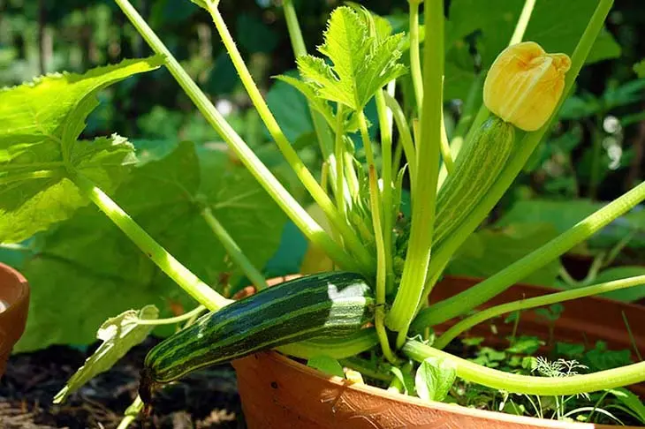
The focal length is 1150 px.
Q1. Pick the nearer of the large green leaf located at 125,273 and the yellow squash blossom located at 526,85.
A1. the yellow squash blossom

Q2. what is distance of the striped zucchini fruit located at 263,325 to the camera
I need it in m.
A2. 0.835 metres

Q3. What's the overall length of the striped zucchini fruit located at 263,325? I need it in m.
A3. 0.176 metres

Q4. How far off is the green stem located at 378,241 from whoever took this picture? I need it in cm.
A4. 85.0 centimetres

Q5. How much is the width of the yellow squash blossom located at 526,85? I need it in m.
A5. 0.057 metres

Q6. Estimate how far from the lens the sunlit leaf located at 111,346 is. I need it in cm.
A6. 87.9 centimetres

